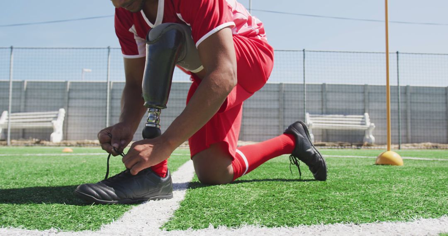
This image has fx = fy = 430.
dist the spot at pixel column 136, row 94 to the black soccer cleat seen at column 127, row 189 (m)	0.45
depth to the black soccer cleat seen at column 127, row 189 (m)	1.30
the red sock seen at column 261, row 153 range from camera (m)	1.86
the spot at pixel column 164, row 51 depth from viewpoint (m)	1.30
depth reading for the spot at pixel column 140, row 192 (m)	1.32
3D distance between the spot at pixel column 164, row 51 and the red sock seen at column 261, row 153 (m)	0.75
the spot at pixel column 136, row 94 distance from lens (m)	1.63
